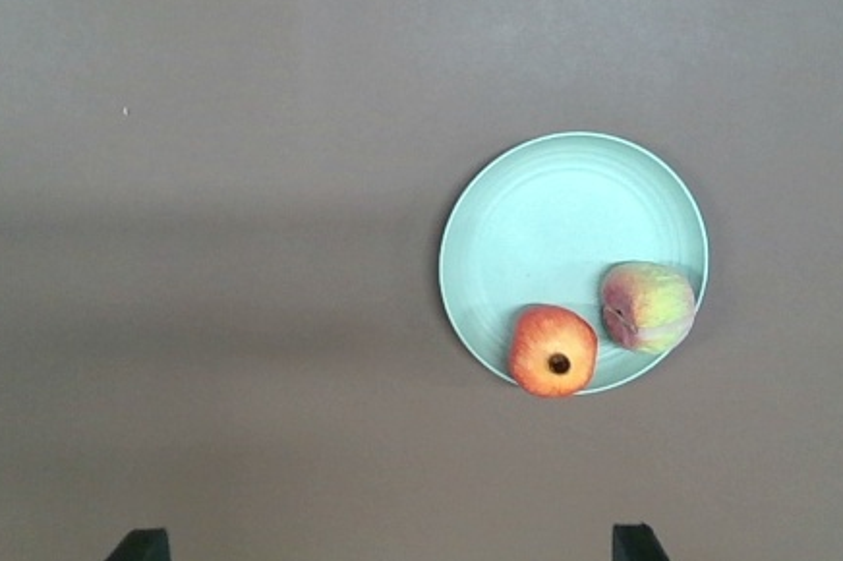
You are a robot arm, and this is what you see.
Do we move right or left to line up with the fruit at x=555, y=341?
Right.
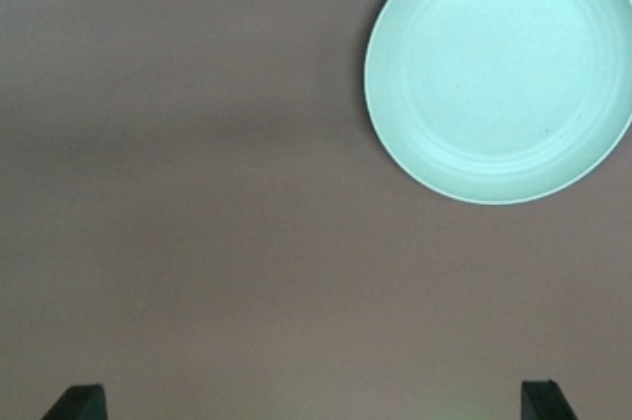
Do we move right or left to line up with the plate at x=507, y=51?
Right.
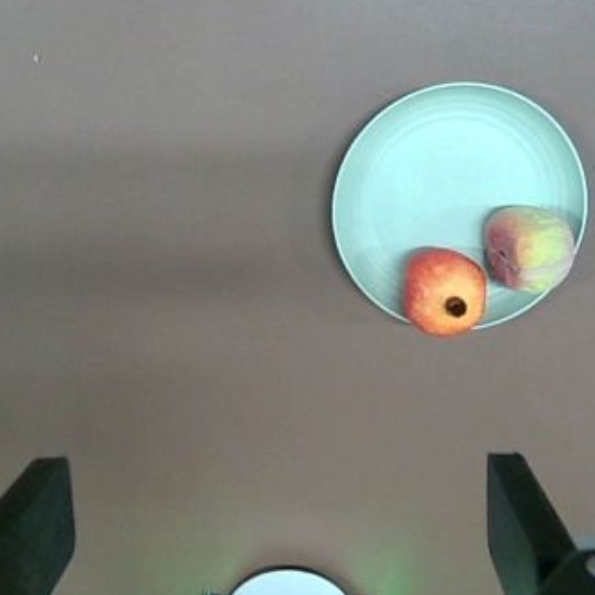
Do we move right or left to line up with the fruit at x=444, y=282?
Right.
